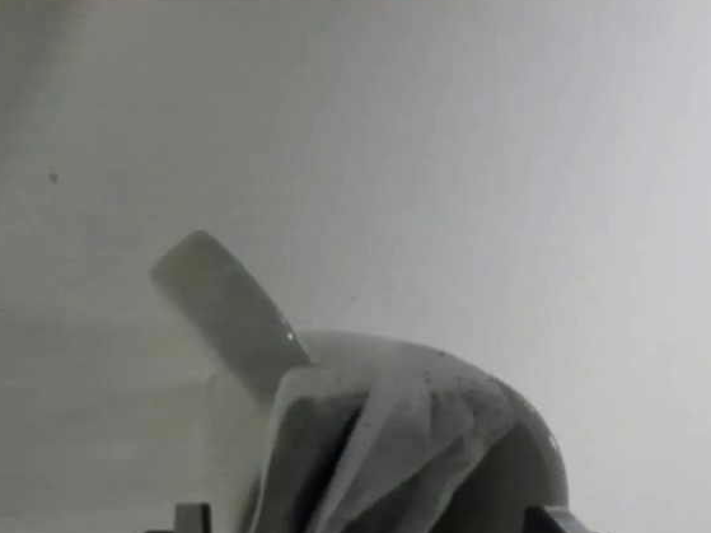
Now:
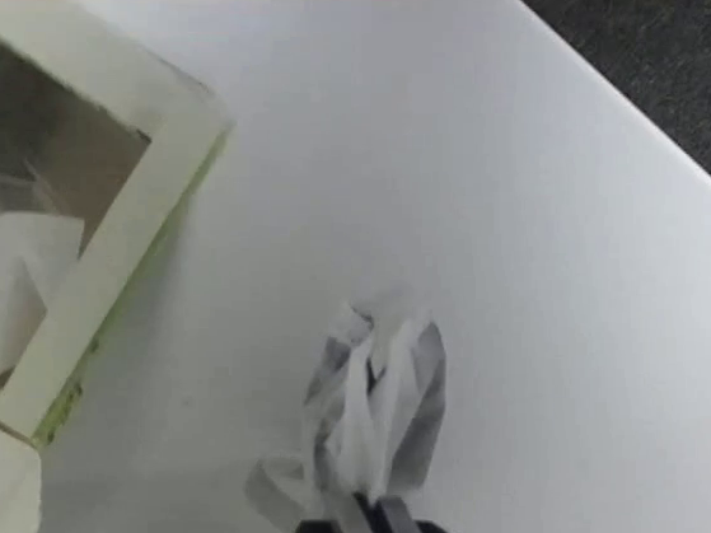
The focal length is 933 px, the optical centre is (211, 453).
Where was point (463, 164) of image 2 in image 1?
out of view
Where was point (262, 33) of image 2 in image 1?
out of view
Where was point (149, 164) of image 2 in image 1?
out of view
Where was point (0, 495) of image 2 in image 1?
out of view
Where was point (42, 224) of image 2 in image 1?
out of view
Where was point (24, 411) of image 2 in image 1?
out of view
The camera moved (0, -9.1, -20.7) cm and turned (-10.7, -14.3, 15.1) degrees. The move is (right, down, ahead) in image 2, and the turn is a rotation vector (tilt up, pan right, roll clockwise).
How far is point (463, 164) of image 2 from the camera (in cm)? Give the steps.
Same point in image 1: out of view, so can't triangulate
Depth by eye ≈ 41.5 cm
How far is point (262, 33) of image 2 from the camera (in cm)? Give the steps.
Same point in image 1: out of view, so can't triangulate
Depth by eye ≈ 39.0 cm
